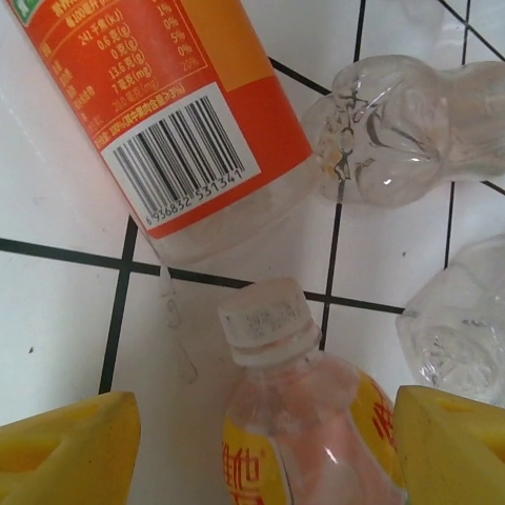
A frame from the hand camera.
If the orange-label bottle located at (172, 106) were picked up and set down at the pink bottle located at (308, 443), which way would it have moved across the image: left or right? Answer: right
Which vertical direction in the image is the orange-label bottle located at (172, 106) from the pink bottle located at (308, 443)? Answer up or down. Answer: up
